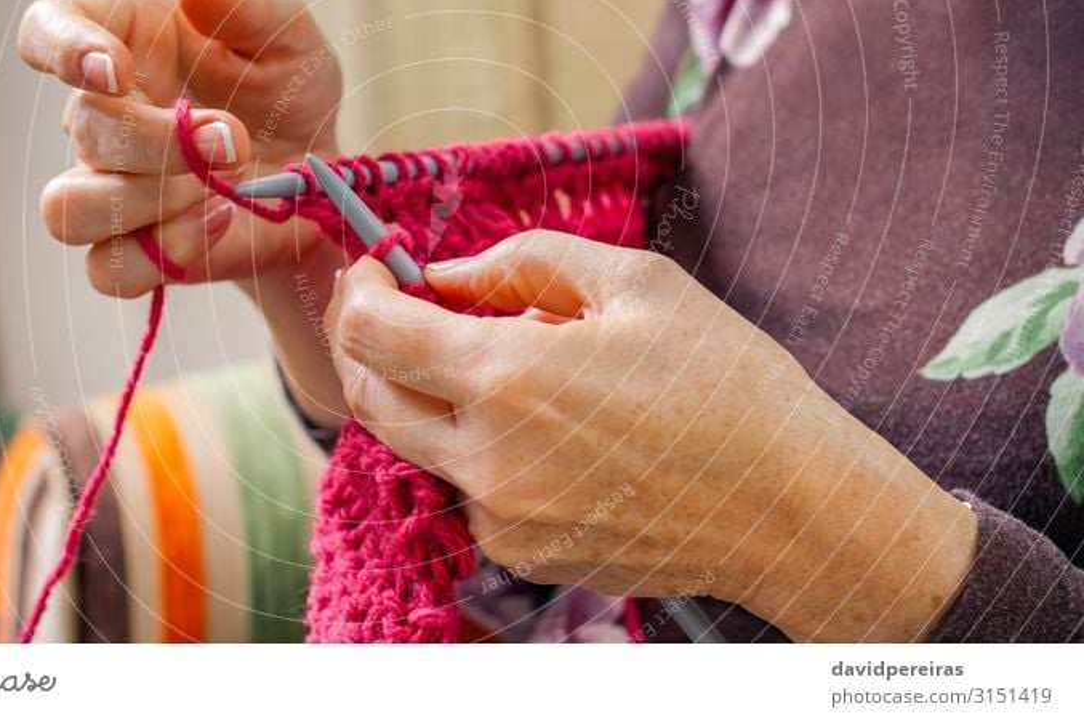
> What's the z-distance of the gray knitting needle @ (413, 274) from the camera (inches)?
19.5 inches
> The gray knitting needle @ (413, 274): how wide (inches)?
0.3 inches
